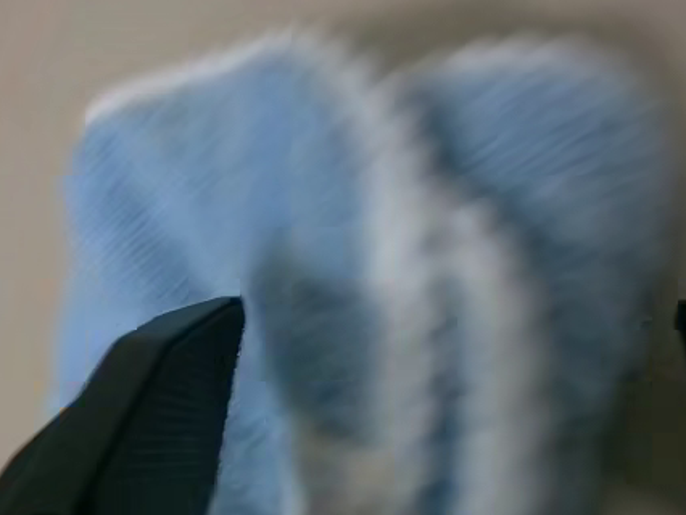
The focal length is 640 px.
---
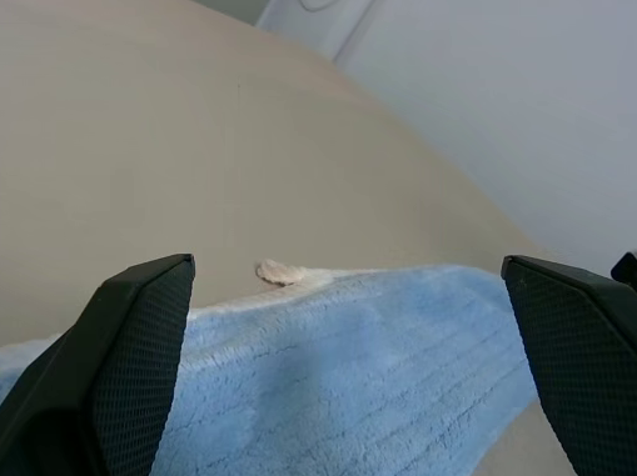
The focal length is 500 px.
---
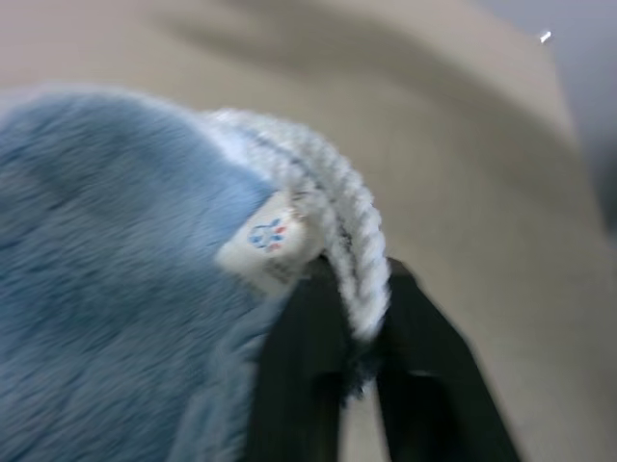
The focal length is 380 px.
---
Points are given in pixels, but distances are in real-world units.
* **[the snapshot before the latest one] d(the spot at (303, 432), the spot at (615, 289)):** 11.1 centimetres
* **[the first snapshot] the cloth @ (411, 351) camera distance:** 8.3 centimetres
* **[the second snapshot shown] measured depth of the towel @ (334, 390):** 18.3 centimetres
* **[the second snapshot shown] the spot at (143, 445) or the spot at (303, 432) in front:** the spot at (143, 445)
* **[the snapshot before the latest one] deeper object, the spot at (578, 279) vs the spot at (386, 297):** the spot at (386, 297)
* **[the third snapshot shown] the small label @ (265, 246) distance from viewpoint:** 10.6 centimetres
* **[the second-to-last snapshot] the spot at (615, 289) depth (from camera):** 7.7 centimetres
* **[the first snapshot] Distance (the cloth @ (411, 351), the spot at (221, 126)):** 5.4 centimetres
